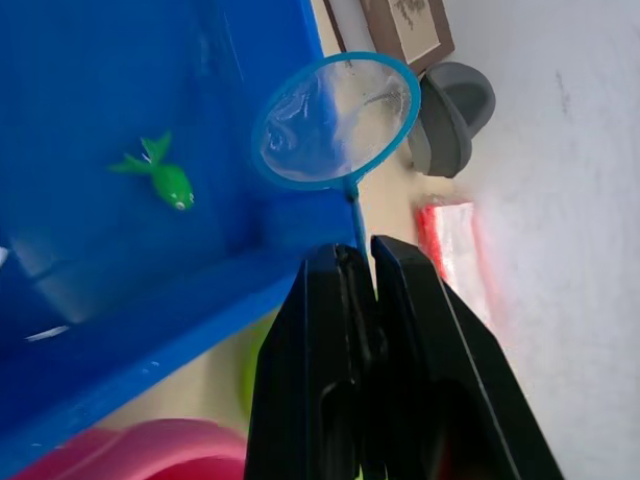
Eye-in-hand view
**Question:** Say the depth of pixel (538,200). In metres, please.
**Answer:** Around 0.603 m.

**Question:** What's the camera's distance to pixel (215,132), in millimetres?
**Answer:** Looks like 255 mm.

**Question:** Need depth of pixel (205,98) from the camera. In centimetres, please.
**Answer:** That's 25.3 cm.

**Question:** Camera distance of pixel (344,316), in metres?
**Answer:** Estimated at 0.065 m.

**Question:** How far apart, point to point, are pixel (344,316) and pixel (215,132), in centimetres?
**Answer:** Somewhere around 21.8 cm.

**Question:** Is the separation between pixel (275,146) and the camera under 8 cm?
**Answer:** no

